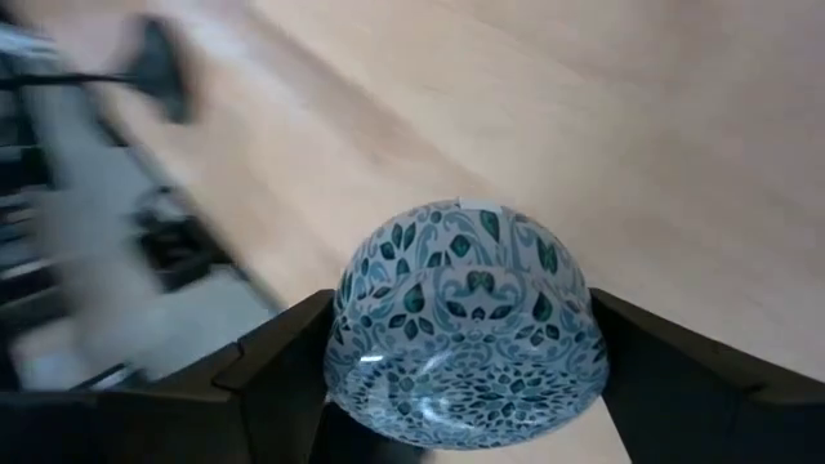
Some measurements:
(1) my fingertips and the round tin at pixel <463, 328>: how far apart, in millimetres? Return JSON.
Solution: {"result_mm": 31}
